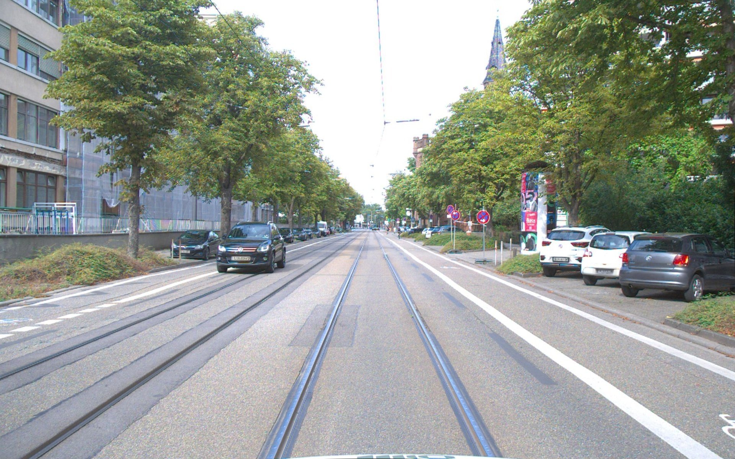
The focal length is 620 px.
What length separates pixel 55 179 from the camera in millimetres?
43020

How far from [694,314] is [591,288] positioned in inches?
252

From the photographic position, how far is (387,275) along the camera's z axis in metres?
19.7

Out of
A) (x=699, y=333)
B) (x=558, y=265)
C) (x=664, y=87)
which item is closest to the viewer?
(x=699, y=333)

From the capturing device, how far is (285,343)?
8.08m

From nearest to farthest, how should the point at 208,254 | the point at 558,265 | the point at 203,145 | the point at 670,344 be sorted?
the point at 670,344 < the point at 558,265 < the point at 208,254 < the point at 203,145

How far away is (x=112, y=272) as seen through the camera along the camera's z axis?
1843cm

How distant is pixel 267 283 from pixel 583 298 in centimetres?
801

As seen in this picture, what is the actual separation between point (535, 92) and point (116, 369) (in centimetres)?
2270

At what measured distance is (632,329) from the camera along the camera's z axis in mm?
9847

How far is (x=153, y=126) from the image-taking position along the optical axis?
21.8 m

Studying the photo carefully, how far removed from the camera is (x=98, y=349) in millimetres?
7581

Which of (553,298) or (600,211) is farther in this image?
(600,211)

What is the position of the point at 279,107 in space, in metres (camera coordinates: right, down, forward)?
(-5.00, -6.00, 32.93)

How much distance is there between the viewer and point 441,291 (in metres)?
15.3

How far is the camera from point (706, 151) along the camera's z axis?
16661mm

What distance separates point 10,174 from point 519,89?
3025 centimetres

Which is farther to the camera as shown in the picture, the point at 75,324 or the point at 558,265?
the point at 558,265

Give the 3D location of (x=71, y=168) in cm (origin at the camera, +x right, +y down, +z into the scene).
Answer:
(-2183, -392, 4471)

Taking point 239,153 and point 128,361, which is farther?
point 239,153

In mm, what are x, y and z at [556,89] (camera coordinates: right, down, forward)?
(7591, -5375, 25592)

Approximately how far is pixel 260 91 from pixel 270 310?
25525 mm

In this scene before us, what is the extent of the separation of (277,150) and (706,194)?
3021 centimetres
